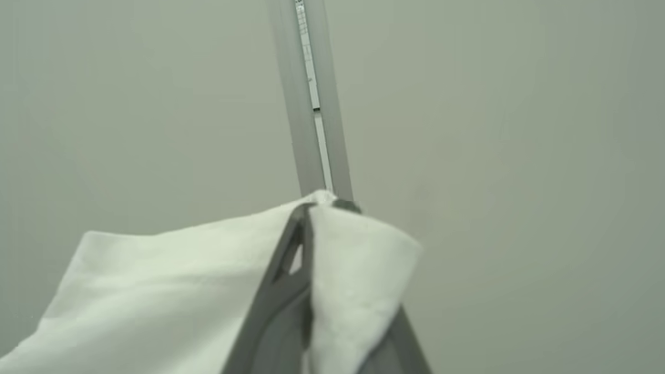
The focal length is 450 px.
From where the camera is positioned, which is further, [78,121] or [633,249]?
[78,121]

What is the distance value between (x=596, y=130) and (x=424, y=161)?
0.171 meters

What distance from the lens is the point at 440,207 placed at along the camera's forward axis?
1.711ft

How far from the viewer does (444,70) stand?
1.598ft

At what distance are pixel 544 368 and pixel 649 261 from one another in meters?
0.164

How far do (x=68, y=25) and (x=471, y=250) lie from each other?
2.004 ft

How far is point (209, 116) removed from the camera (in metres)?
0.578

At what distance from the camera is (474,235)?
51.9cm

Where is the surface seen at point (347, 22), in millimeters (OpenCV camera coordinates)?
(17, -187, 507)

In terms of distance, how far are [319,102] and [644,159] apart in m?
0.341

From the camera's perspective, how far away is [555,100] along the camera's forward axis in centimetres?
46.3

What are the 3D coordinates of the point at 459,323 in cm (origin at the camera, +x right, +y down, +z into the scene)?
(15.0, 16.2, 54.5)

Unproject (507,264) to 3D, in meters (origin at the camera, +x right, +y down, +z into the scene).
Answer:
(0.196, 0.087, 0.517)

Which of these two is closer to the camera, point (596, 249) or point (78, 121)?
point (596, 249)

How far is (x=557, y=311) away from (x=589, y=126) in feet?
0.678

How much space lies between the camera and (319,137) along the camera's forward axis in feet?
1.791

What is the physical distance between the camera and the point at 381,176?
1.744 feet

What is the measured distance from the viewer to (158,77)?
58.5cm

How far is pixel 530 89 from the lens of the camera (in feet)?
1.533

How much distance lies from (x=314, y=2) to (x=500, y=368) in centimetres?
48.0
